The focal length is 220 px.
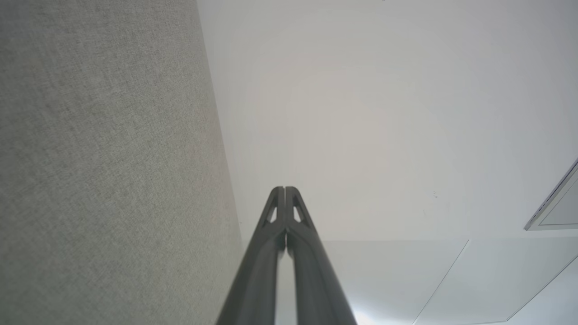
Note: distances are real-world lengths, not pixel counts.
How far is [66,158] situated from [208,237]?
9.34 inches

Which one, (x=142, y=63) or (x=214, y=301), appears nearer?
(x=142, y=63)

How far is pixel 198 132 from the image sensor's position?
31.3 cm

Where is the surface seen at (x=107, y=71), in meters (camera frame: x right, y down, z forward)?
(-0.134, -0.064, 0.161)

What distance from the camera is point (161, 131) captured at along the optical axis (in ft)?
0.741

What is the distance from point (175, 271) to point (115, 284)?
82 mm

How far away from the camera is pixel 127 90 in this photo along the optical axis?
181 mm

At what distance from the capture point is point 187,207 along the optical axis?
0.274 metres

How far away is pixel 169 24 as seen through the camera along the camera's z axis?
0.246 meters

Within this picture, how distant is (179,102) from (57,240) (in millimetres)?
177

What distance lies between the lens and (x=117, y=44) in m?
0.169

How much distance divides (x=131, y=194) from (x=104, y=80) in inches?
3.63

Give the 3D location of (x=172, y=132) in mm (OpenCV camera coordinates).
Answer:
(-128, -27, 246)

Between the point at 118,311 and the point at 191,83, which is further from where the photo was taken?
the point at 191,83

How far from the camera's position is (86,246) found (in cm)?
14.8

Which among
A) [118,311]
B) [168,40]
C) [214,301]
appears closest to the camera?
[118,311]

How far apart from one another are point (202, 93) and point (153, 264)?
23.4cm

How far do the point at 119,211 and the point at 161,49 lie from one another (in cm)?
16.6

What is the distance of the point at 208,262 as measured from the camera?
0.331m

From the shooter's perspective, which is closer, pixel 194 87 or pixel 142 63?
pixel 142 63

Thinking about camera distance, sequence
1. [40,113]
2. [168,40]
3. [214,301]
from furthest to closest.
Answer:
[214,301] > [168,40] > [40,113]

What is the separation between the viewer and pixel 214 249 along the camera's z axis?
0.358 m

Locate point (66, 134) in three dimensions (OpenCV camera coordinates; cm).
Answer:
(-13.7, -1.4, 13.3)
